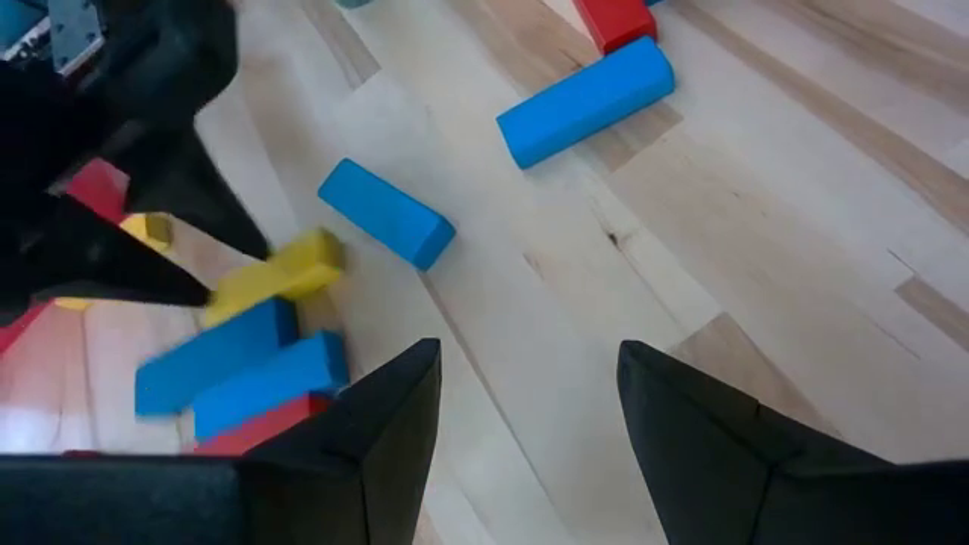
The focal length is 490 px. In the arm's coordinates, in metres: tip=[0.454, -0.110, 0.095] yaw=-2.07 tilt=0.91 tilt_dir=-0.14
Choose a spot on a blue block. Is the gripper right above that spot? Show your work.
Blue block: pixel (386, 212)
Where the gripper would land: (612, 425)
Error right in the image ≈ -0.085 m
Error up in the image ≈ 0.098 m
Image right, in the arm's axes = (cos(yaw), sin(yaw)) = (cos(-2.07), sin(-2.07)) = (-0.479, -0.878)
Image up, in the arm's axes = (-sin(yaw), cos(yaw)) = (0.878, -0.479)
Move = error right × image right + error up × image up = -0.085 × (-0.479, -0.878) + 0.098 × (0.878, -0.479) = (0.127, 0.028) m
Goal = tip + move = (0.454, -0.110) + (0.127, 0.028) = (0.581, -0.082) m
Length of the move = √(0.127² + 0.028²) = 0.130 m
Lined up (within 0.02 m)? 0.130 ≥ 0.02, so no
